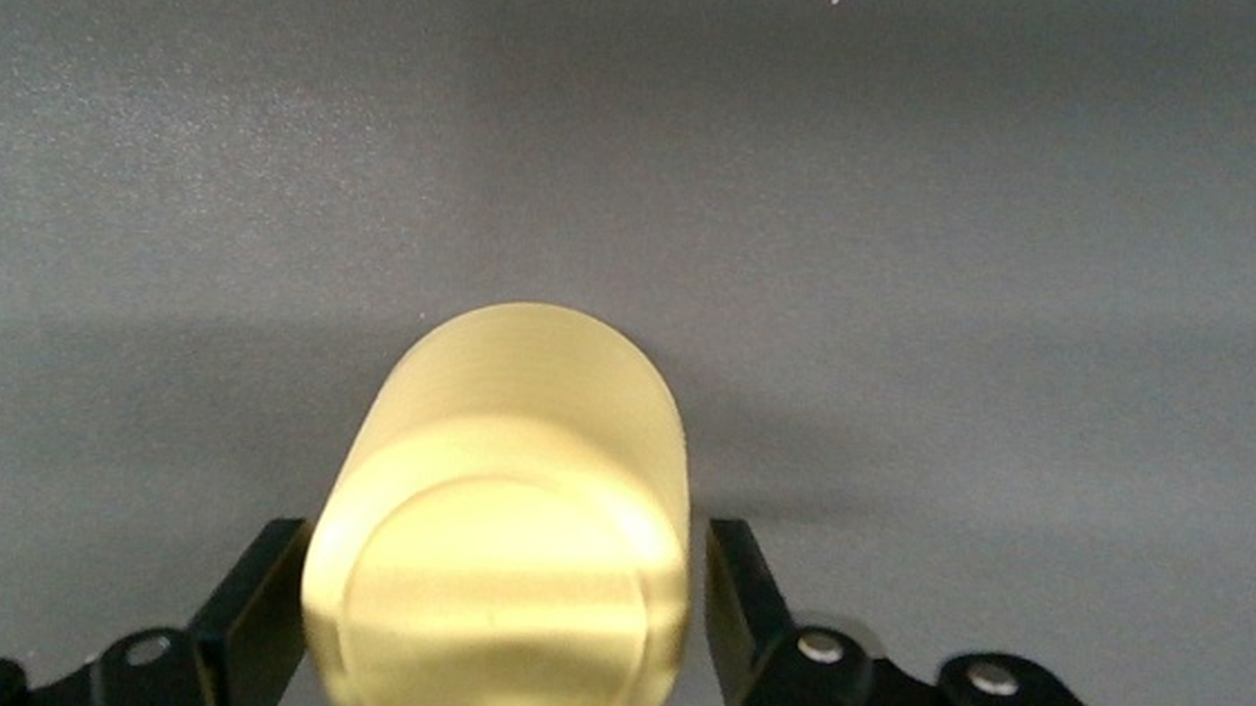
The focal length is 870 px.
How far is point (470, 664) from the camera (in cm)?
12.2
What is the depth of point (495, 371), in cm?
15.0
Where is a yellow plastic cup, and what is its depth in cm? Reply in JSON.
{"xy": [499, 568], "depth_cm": 12.0}
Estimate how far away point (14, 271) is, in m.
0.20
